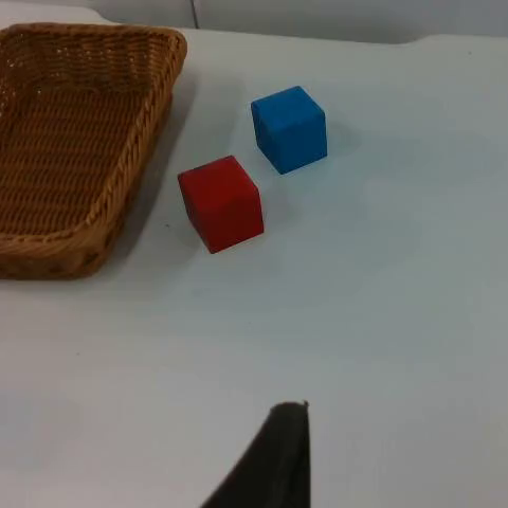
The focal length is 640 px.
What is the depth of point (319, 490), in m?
0.392
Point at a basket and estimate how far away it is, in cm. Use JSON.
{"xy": [127, 159], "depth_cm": 50.0}
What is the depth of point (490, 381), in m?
0.438
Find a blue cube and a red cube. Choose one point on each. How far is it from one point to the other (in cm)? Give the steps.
Blue cube: pixel (290, 127), depth: about 54.9 cm
Red cube: pixel (222, 202), depth: about 48.9 cm
Offset across the image: about 8.5 cm
Depth offset = 54.9 - 48.9 = 6.0 cm
Straight-line distance = sqrt(offset across the image^2 + depth offset^2) = sqrt(8.5^2 + 6.0^2) = 10.4 cm
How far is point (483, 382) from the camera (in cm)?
43.7
